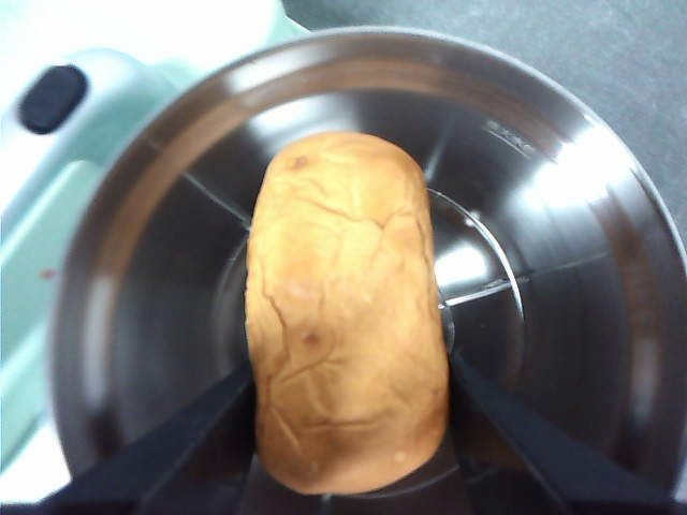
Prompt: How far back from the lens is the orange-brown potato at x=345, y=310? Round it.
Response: 10 centimeters

